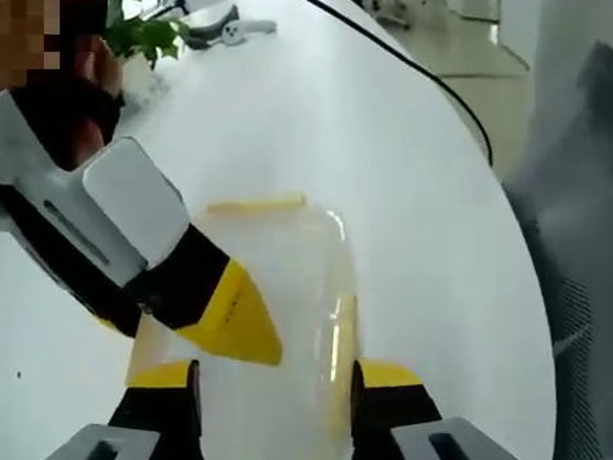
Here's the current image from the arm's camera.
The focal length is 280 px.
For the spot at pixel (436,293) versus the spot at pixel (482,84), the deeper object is the spot at pixel (482,84).
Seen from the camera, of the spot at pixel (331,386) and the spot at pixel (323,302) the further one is the spot at pixel (323,302).
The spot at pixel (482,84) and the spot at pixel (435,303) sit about 85.1 inches from each other.
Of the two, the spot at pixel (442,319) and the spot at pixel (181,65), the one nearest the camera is the spot at pixel (442,319).
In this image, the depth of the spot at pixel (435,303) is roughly 7.1 inches.
